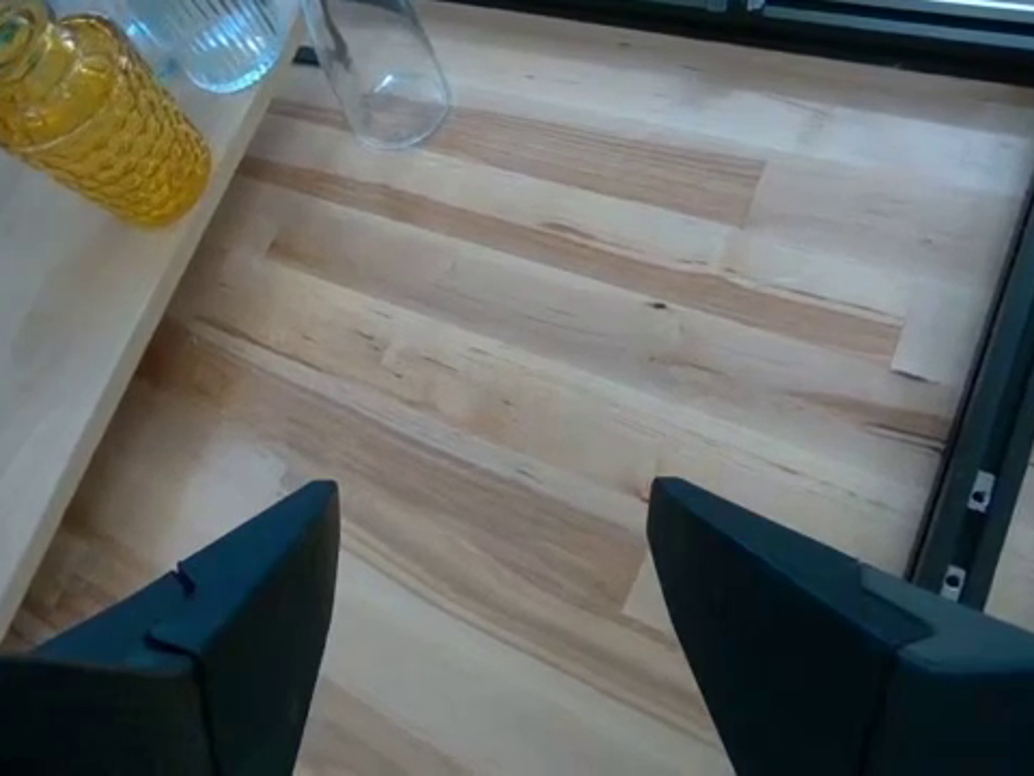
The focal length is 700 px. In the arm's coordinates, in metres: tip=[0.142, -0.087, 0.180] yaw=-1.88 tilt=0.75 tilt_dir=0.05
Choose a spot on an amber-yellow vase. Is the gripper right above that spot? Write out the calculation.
Amber-yellow vase: pixel (87, 119)
Where the gripper would land: (614, 584)
Error right in the picture: about -0.189 m
Error up in the picture: about 0.182 m
Picture right, in the arm's axes = (cos(yaw), sin(yaw)) = (cos(-1.88), sin(-1.88)) = (-0.304, -0.953)
Picture up, in the arm's axes = (-sin(yaw), cos(yaw)) = (0.953, -0.304)
Move = error right * picture right + error up * picture up = -0.189 * (-0.304, -0.953) + 0.182 * (0.953, -0.304) = (0.231, 0.125) m
New position = tip + move = (0.142, -0.087) + (0.231, 0.125) = (0.373, 0.038) m
Length of the move = sqrt(0.231^2 + 0.125^2) = 0.263 m
Lined up (within 0.02 m)? 0.263 >= 0.02, so no
